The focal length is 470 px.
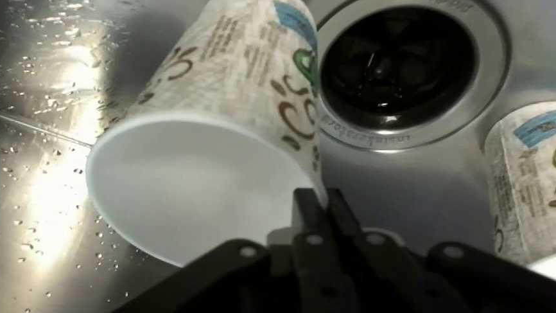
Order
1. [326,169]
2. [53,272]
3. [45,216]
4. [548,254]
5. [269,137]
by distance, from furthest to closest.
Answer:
[326,169]
[45,216]
[53,272]
[548,254]
[269,137]

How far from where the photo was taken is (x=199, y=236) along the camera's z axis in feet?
0.641

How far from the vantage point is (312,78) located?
0.195m

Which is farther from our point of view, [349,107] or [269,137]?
[349,107]

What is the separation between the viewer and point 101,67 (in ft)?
0.965

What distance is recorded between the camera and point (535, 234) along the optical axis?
0.742 feet

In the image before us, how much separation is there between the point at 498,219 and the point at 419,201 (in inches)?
3.93

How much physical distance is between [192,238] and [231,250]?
0.081m

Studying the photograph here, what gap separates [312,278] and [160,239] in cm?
10.4

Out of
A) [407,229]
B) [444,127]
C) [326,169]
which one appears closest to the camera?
[444,127]

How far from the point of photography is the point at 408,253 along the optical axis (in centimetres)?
12.8

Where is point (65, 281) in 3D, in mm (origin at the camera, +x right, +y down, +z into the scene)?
(-126, 74, 265)

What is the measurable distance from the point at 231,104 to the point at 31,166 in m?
0.221

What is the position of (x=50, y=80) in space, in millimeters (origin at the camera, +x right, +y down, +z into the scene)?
(-150, -51, 299)

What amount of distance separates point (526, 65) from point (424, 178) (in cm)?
9.6

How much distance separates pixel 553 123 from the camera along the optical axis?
10.76 inches

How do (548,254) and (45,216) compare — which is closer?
(548,254)

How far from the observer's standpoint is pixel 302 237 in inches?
5.11

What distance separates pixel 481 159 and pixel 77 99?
276 mm

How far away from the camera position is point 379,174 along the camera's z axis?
1.126 ft

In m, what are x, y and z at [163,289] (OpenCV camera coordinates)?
(-0.025, 0.029, 0.102)

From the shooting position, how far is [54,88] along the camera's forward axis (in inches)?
11.97
